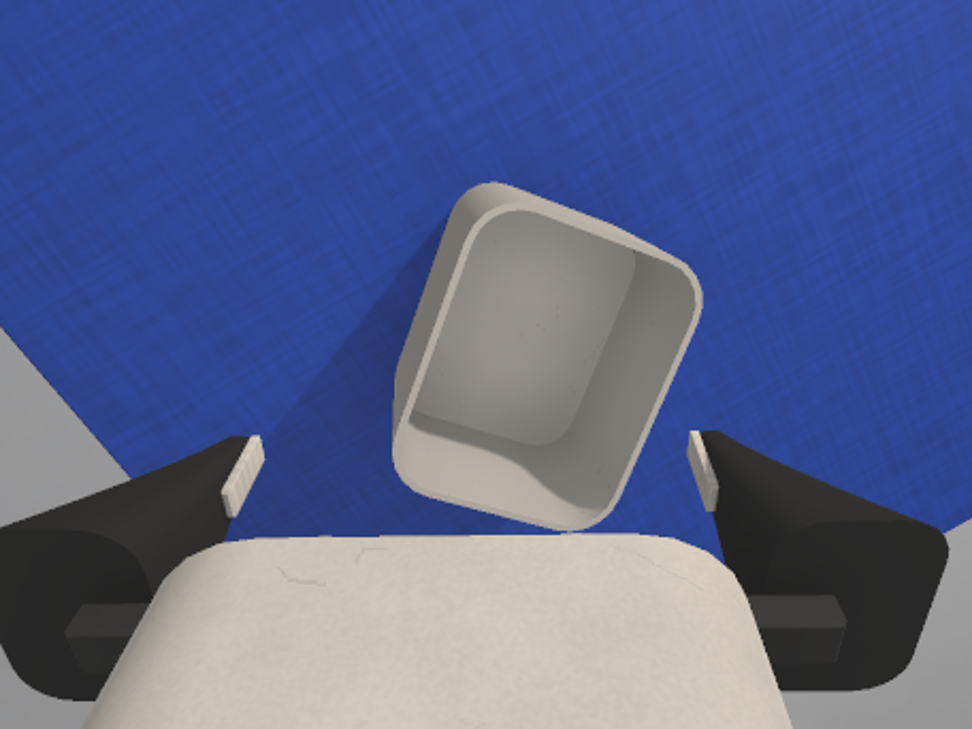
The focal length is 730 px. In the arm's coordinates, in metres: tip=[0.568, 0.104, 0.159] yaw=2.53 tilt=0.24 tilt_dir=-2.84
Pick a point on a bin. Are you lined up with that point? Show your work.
Bin: pixel (538, 359)
Where the gripper would land: (445, 305)
Offset right in the picture ≈ 0.048 m
Offset up in the picture ≈ -0.049 m
Picture right, in the arm's axes = (cos(yaw), sin(yaw)) = (cos(2.53), sin(2.53)) = (-0.819, 0.574)
Picture up, in the arm's axes = (-sin(yaw), cos(yaw)) = (-0.574, -0.819)
Move = offset right × picture right + offset up × picture up = 0.048 × (-0.819, 0.574) + (-0.049) × (-0.574, -0.819) = (-0.011, 0.068) m
New position = tip + move = (0.568, 0.104) + (-0.011, 0.068) = (0.557, 0.172) m
Distance to move = √((-0.011)² + 0.068²) = 0.069 m
Lined up (within 0.02 m)? 0.069 ≥ 0.02, so no
